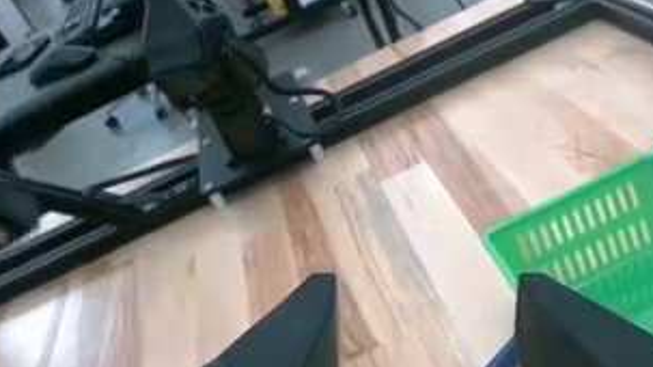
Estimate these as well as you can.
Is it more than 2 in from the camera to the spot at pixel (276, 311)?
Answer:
Yes.
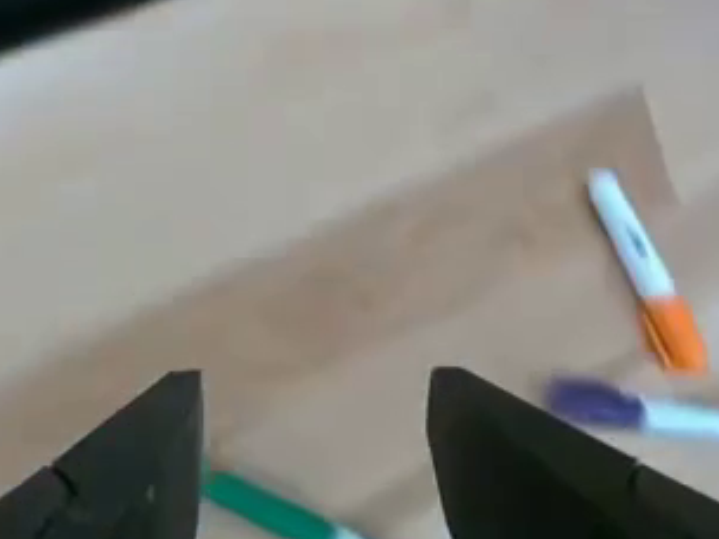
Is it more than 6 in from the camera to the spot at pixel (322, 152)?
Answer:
Yes.
